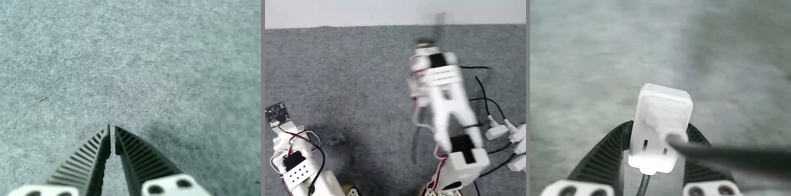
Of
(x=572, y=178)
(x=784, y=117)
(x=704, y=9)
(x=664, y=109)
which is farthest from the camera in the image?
(x=784, y=117)

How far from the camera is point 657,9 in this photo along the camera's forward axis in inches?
7.47

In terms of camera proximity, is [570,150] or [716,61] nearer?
[716,61]

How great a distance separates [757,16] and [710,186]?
0.18m

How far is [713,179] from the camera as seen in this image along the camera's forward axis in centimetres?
8.1

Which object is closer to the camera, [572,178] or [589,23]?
[572,178]

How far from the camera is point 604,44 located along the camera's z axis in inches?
8.04

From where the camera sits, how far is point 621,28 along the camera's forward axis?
0.20 meters

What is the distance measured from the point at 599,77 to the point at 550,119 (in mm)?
92

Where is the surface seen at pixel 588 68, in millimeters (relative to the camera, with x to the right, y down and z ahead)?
(-81, -31, 214)

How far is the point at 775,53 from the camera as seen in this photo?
0.644ft

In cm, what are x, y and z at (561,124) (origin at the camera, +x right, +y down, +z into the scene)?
(-12.6, 3.7, 24.2)

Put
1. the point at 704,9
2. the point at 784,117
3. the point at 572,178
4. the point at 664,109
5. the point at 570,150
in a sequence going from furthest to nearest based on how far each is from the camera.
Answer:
1. the point at 570,150
2. the point at 784,117
3. the point at 704,9
4. the point at 664,109
5. the point at 572,178

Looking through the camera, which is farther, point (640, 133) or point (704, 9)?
point (704, 9)

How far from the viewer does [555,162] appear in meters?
0.26

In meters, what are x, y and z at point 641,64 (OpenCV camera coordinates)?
(-0.019, -0.035, 0.209)

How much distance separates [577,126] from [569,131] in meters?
0.01

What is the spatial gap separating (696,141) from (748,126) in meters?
0.15

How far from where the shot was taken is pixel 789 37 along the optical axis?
0.19m

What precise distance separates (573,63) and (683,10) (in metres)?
0.14

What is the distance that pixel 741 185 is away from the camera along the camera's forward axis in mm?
259

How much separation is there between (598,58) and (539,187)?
0.23m

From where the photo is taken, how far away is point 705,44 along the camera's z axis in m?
0.20
